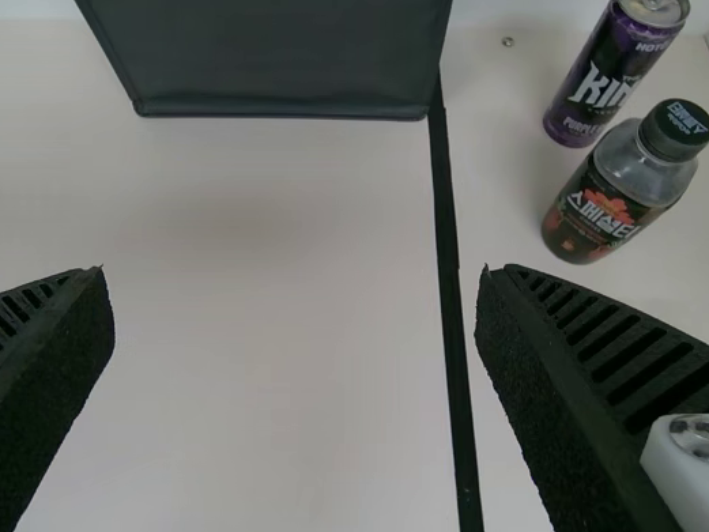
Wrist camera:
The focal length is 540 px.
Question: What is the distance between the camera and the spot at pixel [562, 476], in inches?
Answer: 3.1 inches

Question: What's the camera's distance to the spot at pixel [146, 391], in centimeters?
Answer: 41.8 centimeters

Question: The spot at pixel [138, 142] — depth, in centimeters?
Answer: 50.7 centimeters

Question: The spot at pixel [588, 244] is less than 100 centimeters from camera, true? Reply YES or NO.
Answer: YES

